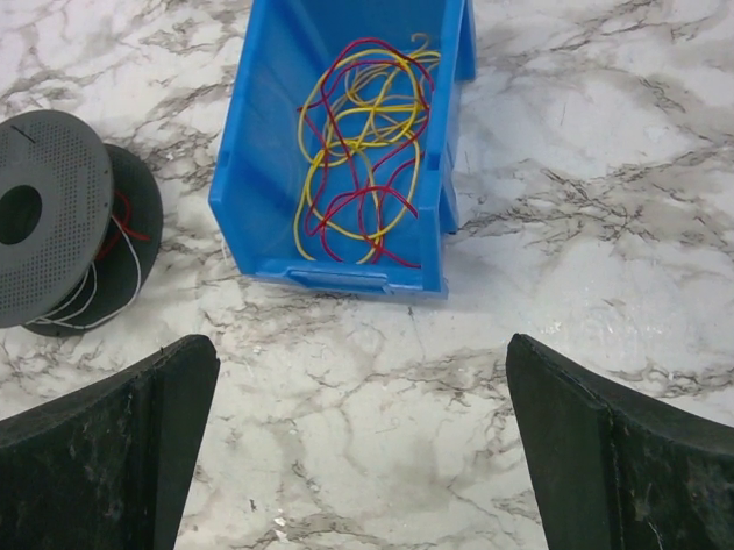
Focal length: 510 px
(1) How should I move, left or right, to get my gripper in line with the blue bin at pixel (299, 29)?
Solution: left
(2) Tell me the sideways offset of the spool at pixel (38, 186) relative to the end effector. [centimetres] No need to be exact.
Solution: 29 centimetres left
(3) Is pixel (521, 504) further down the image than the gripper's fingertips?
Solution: yes
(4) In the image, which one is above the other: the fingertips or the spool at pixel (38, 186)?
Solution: the spool at pixel (38, 186)
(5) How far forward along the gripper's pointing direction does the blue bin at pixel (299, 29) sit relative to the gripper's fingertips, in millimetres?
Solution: 332 millimetres
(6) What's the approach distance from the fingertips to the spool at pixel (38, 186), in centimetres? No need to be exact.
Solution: 26 centimetres
